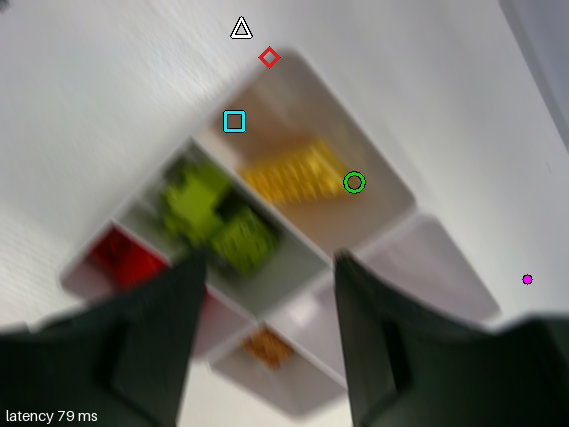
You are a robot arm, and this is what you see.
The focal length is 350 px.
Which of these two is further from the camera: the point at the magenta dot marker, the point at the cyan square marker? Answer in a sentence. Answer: The point at the magenta dot marker sits farther back.
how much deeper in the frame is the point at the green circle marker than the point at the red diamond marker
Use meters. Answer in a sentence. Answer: The gap is 0.068 metres.
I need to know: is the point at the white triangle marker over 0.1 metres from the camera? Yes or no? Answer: yes
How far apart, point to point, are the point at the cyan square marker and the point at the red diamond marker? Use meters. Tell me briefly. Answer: Close to 0.126 metres.
